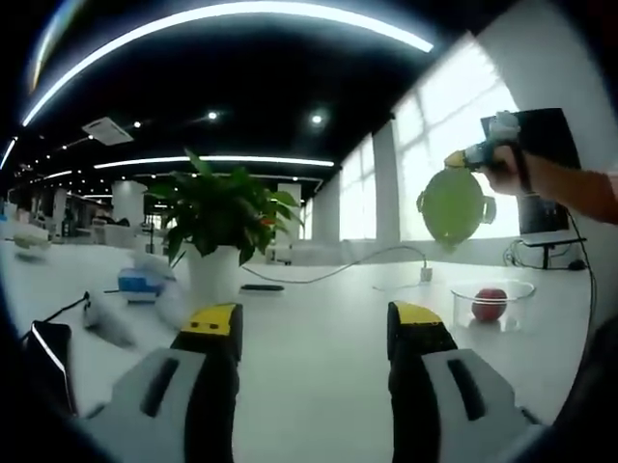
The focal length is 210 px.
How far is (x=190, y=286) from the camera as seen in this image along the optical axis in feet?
1.313

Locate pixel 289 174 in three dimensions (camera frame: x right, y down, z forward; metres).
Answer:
(-0.713, -1.250, 5.397)

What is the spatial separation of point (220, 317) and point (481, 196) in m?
0.426

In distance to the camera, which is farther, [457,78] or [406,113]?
[406,113]

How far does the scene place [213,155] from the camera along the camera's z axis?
156.69 inches

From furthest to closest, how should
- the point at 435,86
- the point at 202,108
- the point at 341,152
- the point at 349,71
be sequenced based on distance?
the point at 341,152 → the point at 202,108 → the point at 349,71 → the point at 435,86

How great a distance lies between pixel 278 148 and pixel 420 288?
4037mm

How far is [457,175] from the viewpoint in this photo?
0.336 m

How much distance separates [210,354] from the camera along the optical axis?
6.1 centimetres

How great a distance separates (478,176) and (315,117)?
2643 millimetres

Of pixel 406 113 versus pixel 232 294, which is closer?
pixel 232 294

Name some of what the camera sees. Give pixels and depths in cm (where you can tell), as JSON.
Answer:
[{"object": "clear container", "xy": [491, 303]}, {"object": "round green lid", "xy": [452, 205], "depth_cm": 33.8}, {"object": "potted green plant", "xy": [222, 231], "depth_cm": 37.2}, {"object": "white tabletop", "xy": [309, 328], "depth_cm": 30.0}, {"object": "monitor", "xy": [546, 154]}, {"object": "white plug", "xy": [425, 277], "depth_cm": 62.3}]

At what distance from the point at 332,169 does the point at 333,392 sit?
201.53 inches

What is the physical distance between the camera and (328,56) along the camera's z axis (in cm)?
189.7

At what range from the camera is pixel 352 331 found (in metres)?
0.289

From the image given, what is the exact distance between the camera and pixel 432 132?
5.864 ft

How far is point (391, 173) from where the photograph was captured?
261.1cm

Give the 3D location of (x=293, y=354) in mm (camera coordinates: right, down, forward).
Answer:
(-28, 168, 214)
